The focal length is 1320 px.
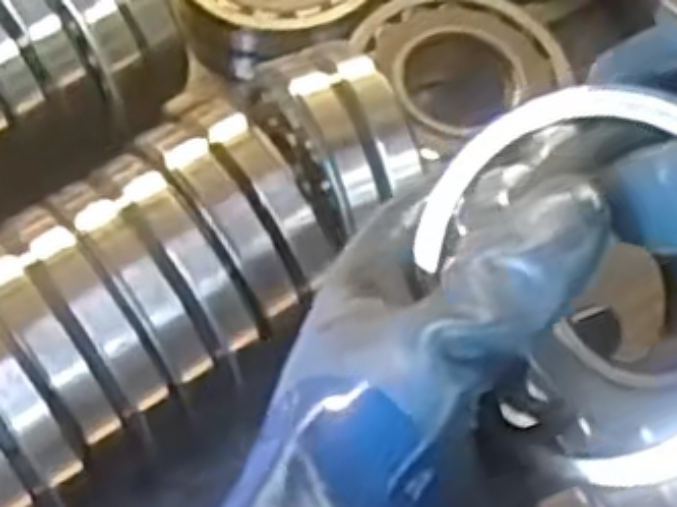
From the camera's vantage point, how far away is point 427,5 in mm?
697

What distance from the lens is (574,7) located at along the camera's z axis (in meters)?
0.756

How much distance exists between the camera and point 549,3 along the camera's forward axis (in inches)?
29.68

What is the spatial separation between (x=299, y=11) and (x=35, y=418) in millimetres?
283

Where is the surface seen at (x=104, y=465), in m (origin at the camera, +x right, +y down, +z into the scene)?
(-0.095, 0.086, 0.542)

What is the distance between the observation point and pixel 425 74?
69.4 cm

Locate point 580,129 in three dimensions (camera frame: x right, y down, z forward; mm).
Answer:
(72, -37, 391)

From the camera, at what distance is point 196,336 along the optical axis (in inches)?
20.91

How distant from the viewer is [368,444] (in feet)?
1.109

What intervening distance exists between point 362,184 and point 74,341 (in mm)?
136

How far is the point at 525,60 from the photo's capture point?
0.683 metres

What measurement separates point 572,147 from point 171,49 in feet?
0.976

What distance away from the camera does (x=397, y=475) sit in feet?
1.096

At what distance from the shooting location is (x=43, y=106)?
610 millimetres

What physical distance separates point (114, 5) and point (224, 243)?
0.463 ft

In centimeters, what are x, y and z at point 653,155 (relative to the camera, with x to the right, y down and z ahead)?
(8.9, -2.8, 37.2)

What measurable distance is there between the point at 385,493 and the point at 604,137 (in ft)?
0.420

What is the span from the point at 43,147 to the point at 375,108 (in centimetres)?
16.1
